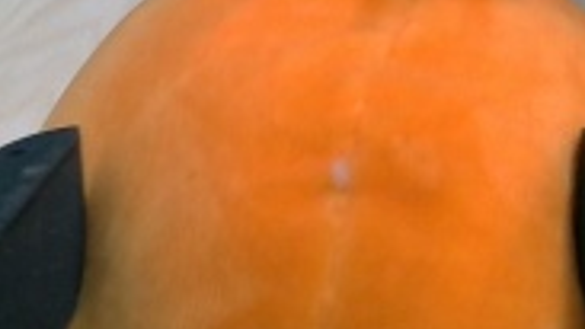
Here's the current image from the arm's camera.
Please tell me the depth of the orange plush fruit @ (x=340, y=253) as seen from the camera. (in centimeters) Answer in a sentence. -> It's about 8.0 cm away.
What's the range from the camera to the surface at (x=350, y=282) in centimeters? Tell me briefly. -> Estimated at 8.0 cm.
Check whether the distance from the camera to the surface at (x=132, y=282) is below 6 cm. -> no
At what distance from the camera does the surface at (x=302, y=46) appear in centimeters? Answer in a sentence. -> The camera is 10.4 cm from the surface at (x=302, y=46).
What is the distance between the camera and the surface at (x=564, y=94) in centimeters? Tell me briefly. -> 10.0 cm from the camera.
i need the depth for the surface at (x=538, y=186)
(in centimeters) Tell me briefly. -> Roughly 8.9 cm from the viewpoint.
